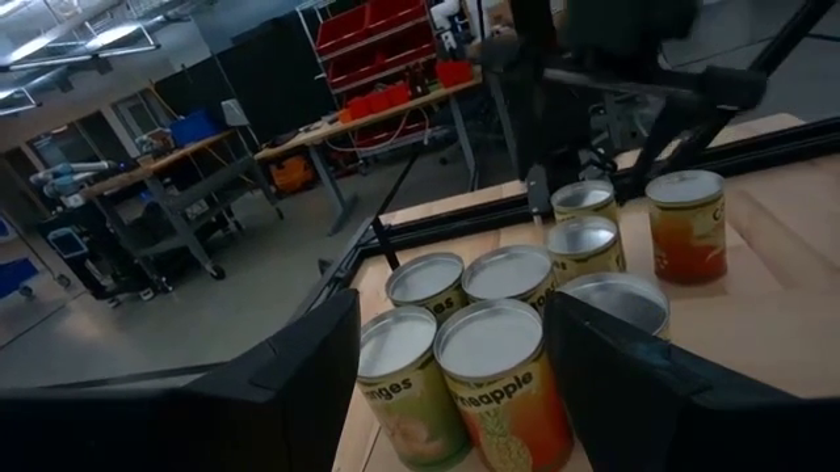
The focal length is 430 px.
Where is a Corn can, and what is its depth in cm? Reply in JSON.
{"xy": [508, 274], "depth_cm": 30.2}
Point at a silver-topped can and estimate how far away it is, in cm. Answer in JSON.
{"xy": [424, 283], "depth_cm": 33.0}
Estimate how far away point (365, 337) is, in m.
0.291
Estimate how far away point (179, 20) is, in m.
4.640
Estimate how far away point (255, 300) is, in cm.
286.1
